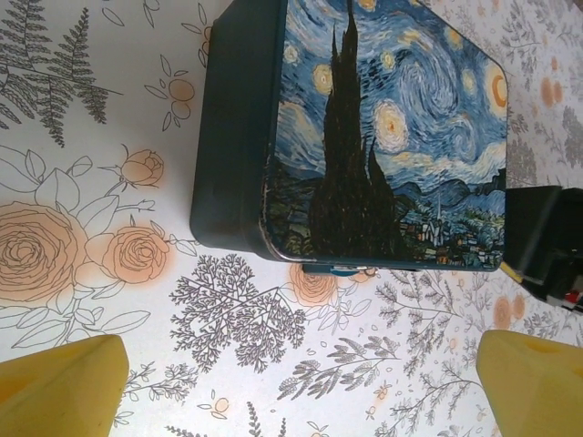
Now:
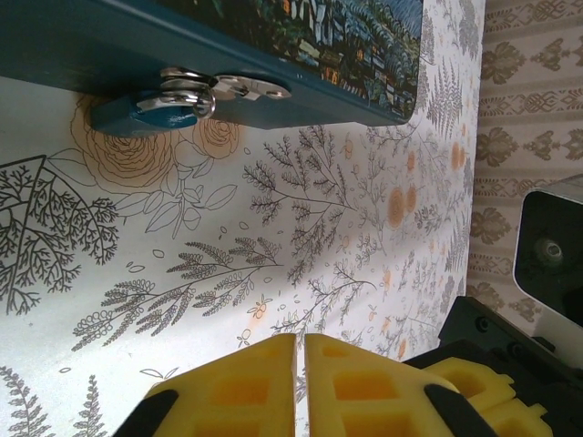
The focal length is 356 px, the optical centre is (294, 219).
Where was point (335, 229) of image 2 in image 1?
[443, 333]
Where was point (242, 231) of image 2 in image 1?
[373, 331]
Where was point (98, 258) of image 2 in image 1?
[294, 344]
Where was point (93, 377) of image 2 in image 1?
[284, 419]
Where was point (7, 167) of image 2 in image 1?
[264, 293]
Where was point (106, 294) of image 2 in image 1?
[295, 367]
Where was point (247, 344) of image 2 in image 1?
[372, 419]
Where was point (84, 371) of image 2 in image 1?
[280, 414]
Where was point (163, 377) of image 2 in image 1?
[319, 430]
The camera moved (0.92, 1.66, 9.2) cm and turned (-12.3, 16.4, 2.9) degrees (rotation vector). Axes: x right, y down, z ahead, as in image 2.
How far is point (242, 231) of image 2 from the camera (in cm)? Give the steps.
In image 1: (373, 331)
Lens distortion: small
Corrected for the turn = (373, 331) rotated by (12.3, -16.4, -2.9) degrees = (272, 248)
Disparity in x = 272 − 242 = 30 px
Pixels from centre = 272 − 294 = -22 px
Depth = (focal length × move right − pixels from centre × move ahead) / disparity = (356 × 0.92 − (-22) × 9.2) / 30 = (327.52 − (-202.4)) / 30 = 529.92 / 30 = 17.7 cm
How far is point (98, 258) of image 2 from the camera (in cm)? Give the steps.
In image 1: (294, 344)
Lens distortion: small
Corrected for the turn = (294, 344) rotated by (12.3, -16.4, -2.9) degrees = (196, 268)
Disparity in x = 196 − 98 = 98 px
Pixels from centre = 196 − 294 = -98 px
Depth = (focal length × move right − pixels from centre × move ahead) / disparity = (356 × 0.92 − (-98) × 9.2) / 98 = (327.52 − (-901.6)) / 98 = 1229.12 / 98 = 12.5 cm
